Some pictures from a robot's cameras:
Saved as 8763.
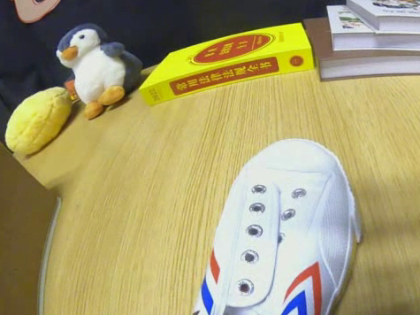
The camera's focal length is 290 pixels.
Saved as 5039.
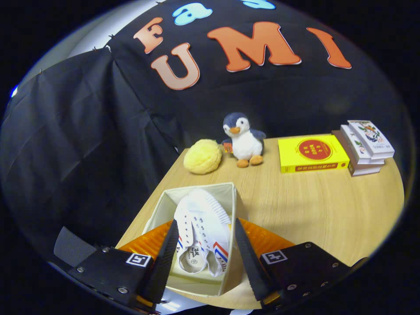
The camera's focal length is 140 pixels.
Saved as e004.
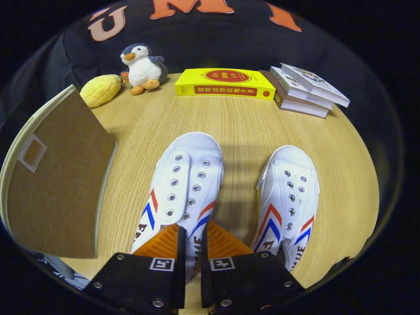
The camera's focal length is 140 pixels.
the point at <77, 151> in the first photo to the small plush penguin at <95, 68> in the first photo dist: 18.6 cm
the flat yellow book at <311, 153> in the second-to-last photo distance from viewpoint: 42.7 cm
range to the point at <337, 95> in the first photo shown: 31.3 cm
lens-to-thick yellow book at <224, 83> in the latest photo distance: 31.3 cm
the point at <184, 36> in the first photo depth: 70.0 cm
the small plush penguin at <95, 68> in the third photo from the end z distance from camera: 50.8 cm
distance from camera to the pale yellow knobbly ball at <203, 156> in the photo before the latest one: 56.4 cm
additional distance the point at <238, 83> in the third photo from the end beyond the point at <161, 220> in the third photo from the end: 14.9 cm
